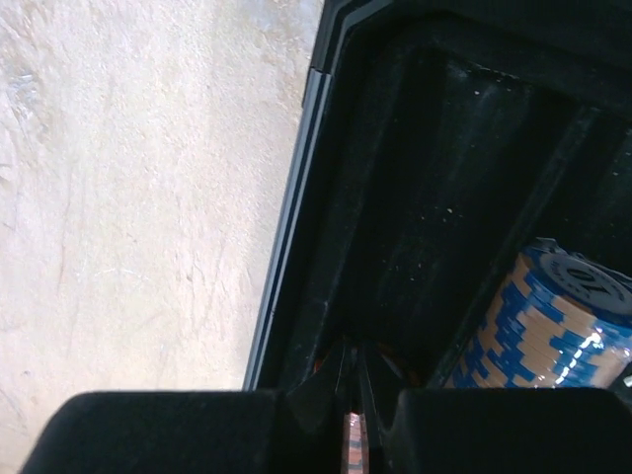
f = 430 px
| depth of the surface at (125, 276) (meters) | 0.229 |
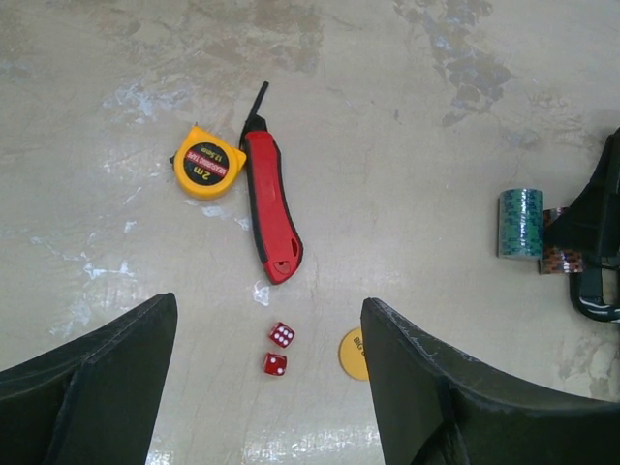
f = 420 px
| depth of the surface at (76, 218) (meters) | 0.353 |
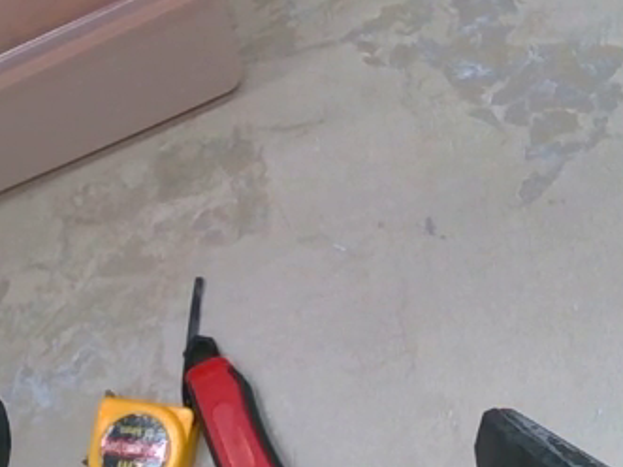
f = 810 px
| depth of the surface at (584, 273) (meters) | 0.444 |
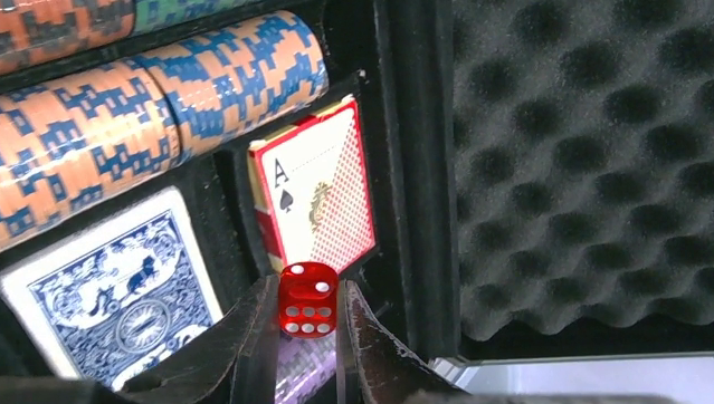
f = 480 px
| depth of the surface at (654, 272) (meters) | 0.321 |
